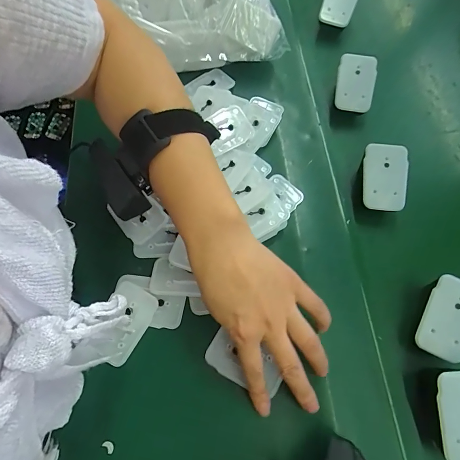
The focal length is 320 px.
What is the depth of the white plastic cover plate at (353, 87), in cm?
37.8
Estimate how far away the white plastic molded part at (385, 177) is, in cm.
32.4
